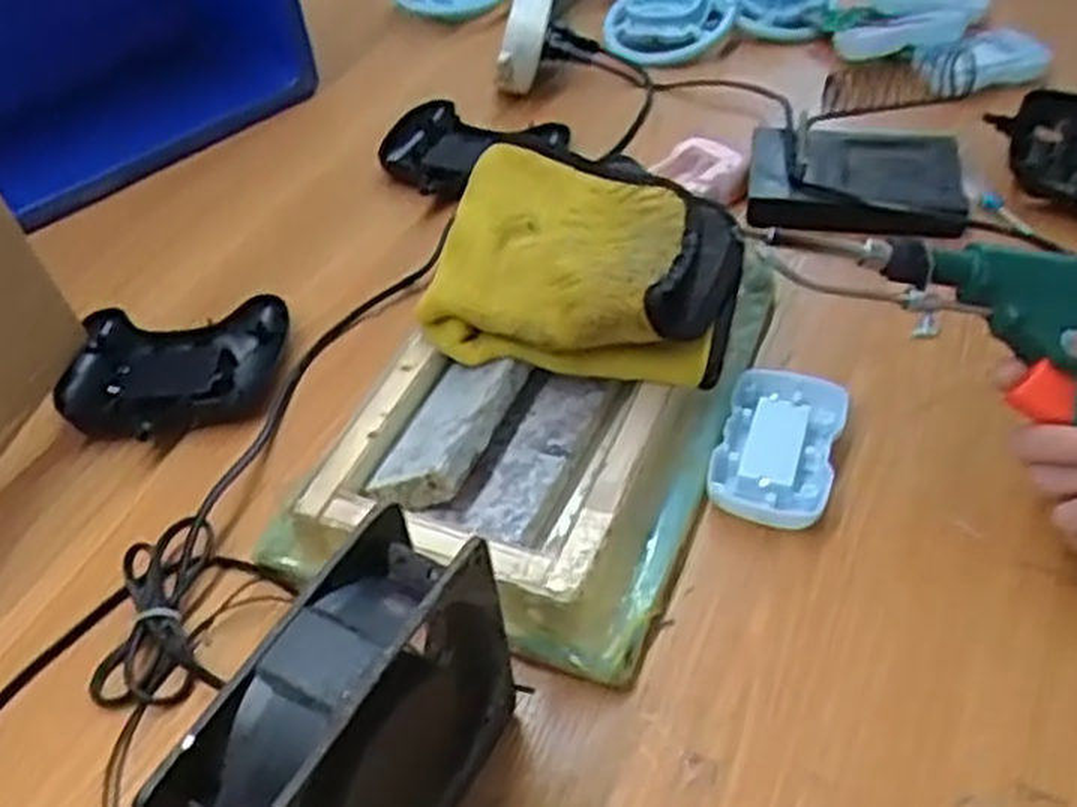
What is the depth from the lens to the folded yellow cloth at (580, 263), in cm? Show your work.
Opposite edges: (444, 244), (735, 305)
Real span across the line of sight ≈ 15.3 cm
Apparent span = √((735 - 444)² + (305 - 244)²) = 297 px
Focal length ≈ 980 px
Distance = focal length × real span / apparent span = 980 × 15.3 / 297 = 50.5 cm
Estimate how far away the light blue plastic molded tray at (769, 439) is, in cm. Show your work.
Opposite edges: (796, 373), (759, 524)
Real span across the line of sight ≈ 7.6 cm
Apparent span = √((796 - 759)² + (524 - 373)²) = 155 px
Distance = focal length × real span / apparent span = 980 × 7.6 / 155 = 48.1 cm
